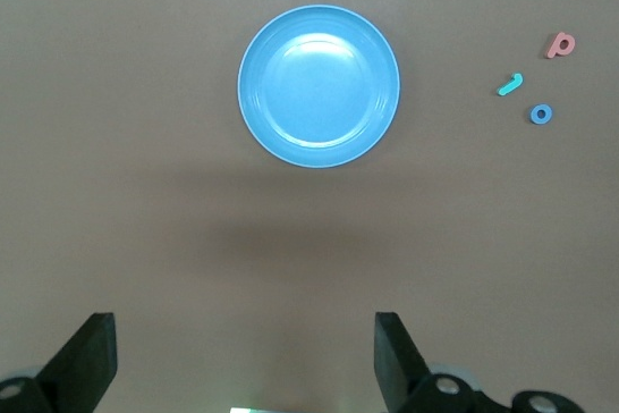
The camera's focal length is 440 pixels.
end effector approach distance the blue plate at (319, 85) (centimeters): 40.3
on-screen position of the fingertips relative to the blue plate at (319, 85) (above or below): below
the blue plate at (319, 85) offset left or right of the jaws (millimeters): right 66
